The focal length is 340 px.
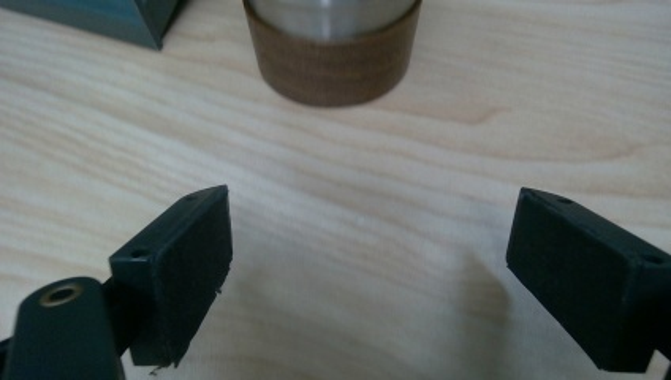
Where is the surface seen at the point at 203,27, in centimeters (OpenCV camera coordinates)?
(-6.5, -8.1, 17.0)

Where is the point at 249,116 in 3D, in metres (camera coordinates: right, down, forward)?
(-0.035, -0.030, 0.140)

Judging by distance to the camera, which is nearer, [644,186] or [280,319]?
[280,319]

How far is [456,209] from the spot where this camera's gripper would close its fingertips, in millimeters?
34

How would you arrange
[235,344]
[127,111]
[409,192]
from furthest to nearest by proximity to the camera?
[127,111], [409,192], [235,344]

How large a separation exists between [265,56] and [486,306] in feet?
0.385

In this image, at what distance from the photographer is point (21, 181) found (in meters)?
0.126

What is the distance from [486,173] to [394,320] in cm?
6.3

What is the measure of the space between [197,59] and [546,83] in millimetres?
157

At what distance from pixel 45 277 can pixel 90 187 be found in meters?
0.033

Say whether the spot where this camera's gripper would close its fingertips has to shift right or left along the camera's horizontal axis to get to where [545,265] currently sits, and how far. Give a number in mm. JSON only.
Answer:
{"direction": "right", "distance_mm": 39}

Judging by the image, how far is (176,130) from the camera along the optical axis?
137 millimetres

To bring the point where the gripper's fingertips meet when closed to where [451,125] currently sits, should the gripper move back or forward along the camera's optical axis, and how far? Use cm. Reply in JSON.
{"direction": "forward", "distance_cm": 2.4}

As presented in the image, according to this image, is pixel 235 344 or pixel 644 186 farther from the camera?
pixel 644 186

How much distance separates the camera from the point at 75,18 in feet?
0.535

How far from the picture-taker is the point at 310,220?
117 mm

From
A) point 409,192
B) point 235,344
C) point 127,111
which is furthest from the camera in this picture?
point 127,111

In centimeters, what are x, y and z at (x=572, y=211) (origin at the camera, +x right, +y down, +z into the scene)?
(5.2, 0.4, 7.4)

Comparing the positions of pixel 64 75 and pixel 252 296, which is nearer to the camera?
pixel 252 296

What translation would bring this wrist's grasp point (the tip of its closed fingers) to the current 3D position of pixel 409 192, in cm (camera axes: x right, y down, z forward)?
(1.7, -0.8, 0.9)

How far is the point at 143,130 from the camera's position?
13.7 centimetres

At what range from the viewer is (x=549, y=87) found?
0.481ft

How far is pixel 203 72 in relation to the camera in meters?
0.153

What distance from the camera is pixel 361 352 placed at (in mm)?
96

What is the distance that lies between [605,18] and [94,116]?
243 millimetres

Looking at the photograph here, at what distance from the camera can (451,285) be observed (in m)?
0.105

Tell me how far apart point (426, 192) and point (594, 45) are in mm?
119
